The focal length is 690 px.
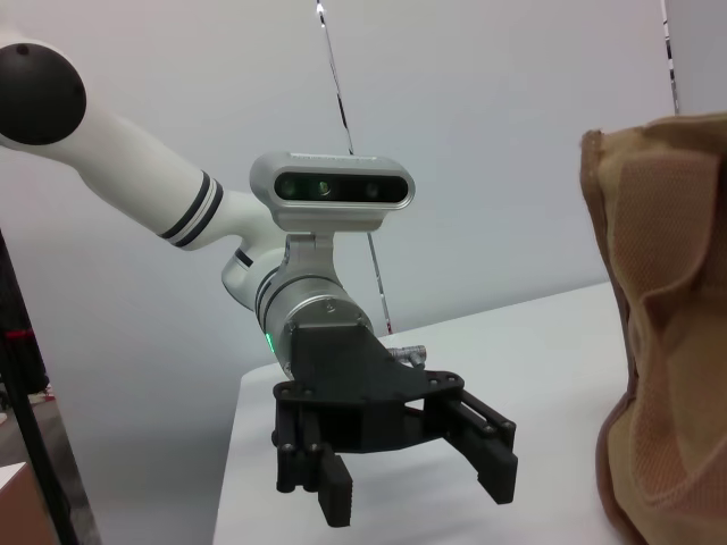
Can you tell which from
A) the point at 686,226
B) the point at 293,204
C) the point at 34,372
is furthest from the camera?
the point at 34,372

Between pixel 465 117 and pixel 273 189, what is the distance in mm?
481

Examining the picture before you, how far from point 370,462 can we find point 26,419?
163.9 cm

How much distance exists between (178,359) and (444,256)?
35.7cm

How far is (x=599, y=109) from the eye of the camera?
0.85 m

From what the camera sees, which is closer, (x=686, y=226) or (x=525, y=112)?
(x=686, y=226)

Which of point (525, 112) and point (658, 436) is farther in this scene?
point (525, 112)

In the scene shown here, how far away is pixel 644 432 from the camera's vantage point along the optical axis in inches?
11.60

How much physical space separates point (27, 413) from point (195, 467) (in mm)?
1215

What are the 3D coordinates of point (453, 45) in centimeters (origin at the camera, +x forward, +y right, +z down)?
(81.9, 9.8, -27.1)

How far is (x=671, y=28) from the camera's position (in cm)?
83.8

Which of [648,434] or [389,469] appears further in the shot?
[389,469]

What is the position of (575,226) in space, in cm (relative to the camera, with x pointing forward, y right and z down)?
(86.9, 25.7, -6.0)

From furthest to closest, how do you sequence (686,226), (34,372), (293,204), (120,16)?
(34,372)
(120,16)
(293,204)
(686,226)

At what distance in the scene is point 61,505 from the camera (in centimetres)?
188.6

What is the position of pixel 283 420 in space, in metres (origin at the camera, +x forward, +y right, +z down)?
(0.336, -0.043, 0.071)

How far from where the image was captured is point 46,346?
2.783ft

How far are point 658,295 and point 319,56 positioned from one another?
24.02 inches

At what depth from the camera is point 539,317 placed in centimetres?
79.3

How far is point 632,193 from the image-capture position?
0.919 feet

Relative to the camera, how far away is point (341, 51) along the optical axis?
2.652 feet

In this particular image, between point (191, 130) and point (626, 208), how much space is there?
2.064 ft

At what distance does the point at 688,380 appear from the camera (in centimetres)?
29.0
